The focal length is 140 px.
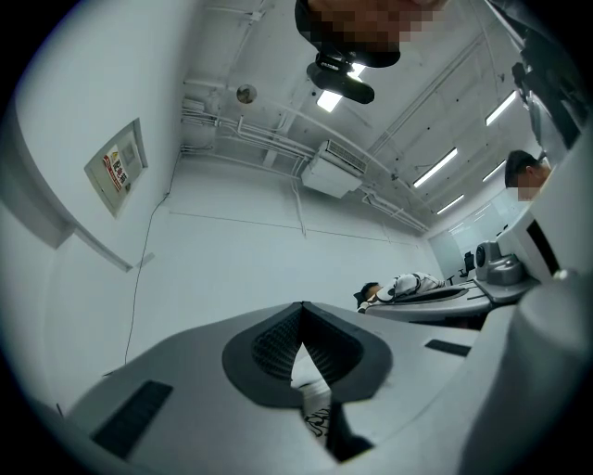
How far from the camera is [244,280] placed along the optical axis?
1196mm

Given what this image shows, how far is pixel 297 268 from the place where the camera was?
59.73 inches

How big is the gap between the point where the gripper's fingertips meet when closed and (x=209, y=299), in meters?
1.222

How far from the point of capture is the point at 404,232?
3718mm

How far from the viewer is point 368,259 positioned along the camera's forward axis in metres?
2.213

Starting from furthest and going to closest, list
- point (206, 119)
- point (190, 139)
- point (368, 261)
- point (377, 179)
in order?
1. point (377, 179)
2. point (368, 261)
3. point (190, 139)
4. point (206, 119)

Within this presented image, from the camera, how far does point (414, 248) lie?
12.128 ft

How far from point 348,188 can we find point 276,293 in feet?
6.270

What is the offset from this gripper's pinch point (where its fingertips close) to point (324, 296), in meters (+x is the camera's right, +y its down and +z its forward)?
(0.312, 0.616, 1.408)

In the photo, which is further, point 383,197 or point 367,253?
point 383,197

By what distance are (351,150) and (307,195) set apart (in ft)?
3.661

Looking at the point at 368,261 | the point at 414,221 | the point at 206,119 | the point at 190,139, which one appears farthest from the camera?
the point at 414,221

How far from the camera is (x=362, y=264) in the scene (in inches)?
81.77

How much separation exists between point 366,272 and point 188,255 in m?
2.311

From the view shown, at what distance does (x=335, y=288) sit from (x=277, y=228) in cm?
101.6

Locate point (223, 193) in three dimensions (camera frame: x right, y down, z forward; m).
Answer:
(-0.841, -0.513, 1.476)

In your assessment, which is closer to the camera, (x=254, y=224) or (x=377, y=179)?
(x=254, y=224)

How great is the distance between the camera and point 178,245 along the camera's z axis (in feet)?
3.382

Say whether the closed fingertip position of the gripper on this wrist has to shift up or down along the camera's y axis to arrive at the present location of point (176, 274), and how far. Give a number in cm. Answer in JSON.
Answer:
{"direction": "down", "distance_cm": 24.7}

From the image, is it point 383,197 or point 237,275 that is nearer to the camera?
point 237,275

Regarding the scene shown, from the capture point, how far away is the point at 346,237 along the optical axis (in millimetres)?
2175

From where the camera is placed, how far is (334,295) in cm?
159.0

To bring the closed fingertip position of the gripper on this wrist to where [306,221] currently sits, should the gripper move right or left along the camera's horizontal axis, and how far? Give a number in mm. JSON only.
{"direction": "right", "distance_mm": 122}

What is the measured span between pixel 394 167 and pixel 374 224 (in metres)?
1.392

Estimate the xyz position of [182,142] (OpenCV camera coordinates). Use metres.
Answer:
(-1.358, -1.142, 1.208)

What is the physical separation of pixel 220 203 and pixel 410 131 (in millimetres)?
3406

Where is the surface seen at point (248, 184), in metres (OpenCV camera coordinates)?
(-0.621, -0.697, 1.704)
